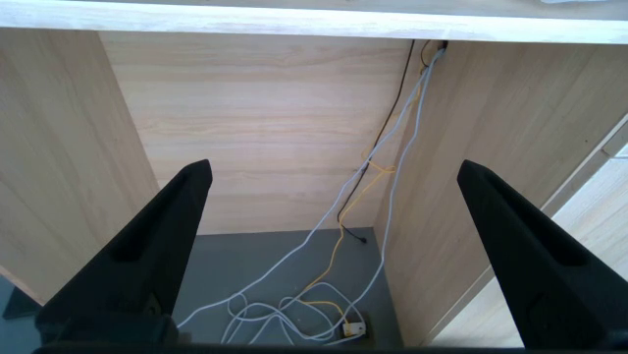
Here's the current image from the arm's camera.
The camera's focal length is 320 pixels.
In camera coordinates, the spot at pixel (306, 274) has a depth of 115 cm.
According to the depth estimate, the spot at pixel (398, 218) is 104 cm from the camera.
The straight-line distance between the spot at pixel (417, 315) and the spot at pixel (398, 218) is 28 cm.
